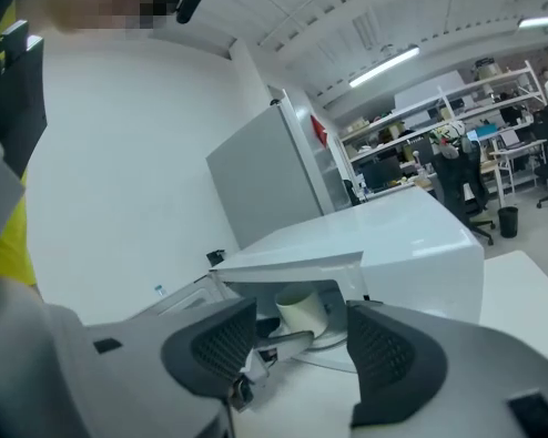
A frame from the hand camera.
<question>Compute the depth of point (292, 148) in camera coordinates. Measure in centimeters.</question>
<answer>60.9cm, roughly.</answer>
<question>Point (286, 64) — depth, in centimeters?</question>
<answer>Somewhere near 172.5cm.</answer>
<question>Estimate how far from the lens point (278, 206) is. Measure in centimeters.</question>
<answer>Roughly 70.8cm.</answer>
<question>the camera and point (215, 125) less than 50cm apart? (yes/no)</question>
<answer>no</answer>
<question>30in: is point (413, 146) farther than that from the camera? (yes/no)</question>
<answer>yes</answer>
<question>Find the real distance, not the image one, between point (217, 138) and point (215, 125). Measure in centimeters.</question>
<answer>roughly 10.8cm</answer>
